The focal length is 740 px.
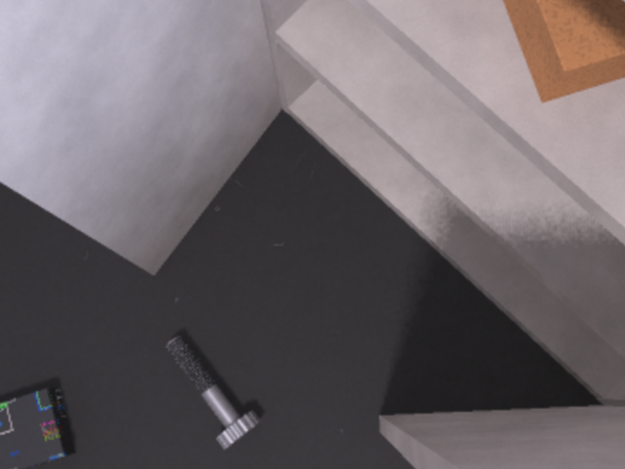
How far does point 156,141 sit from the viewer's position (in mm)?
486

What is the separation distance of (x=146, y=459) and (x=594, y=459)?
478mm

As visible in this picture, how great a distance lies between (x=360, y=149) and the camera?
0.658 m

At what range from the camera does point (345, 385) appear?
2.072ft

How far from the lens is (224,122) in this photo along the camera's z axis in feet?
1.880

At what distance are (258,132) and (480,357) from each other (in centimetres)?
27.8

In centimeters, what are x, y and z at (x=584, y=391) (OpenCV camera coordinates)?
(23.3, 13.5, 62.4)

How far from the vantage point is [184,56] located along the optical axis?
17.62 inches

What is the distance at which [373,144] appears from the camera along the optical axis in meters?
0.659

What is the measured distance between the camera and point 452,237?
639 millimetres

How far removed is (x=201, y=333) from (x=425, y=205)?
0.225 meters

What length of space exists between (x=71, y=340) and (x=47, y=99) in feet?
1.135

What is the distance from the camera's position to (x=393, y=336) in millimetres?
639

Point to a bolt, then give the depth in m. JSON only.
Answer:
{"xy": [213, 395], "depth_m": 0.607}

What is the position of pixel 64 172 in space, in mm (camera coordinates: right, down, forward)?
(-135, -34, 406)
